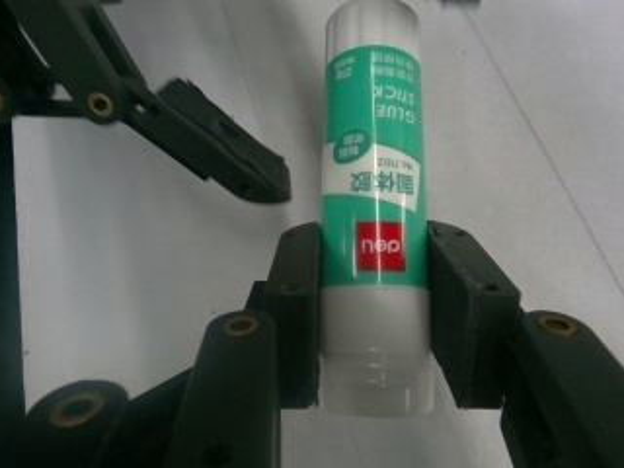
what's the real distance pixel <100, 231> to pixel <402, 344> Answer: Best guess: 0.138 m.
Can you tell how far the green-and-white glue stick at <375, 234> is from the camera? Answer: 0.076 m from the camera.
So which is further, pixel <346, 84> or pixel <100, 231>? Answer: My answer is pixel <100, 231>.
Which sits closer to the camera, pixel <71, 158> or pixel <389, 34>, in this frame? Answer: Pixel <389, 34> is the nearer one.
What's the camera's distance to pixel <402, 344>? Answer: The depth is 0.073 m.
